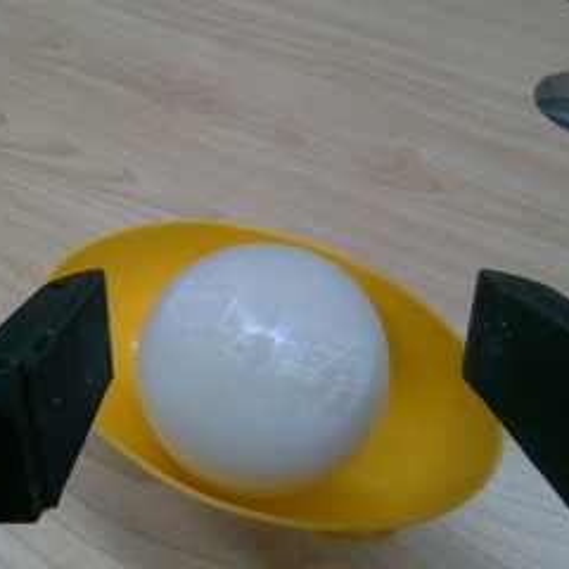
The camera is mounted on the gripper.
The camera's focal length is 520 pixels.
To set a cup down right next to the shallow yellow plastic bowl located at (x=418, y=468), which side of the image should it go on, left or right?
right
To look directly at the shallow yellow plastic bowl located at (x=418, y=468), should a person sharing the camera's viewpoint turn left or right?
right
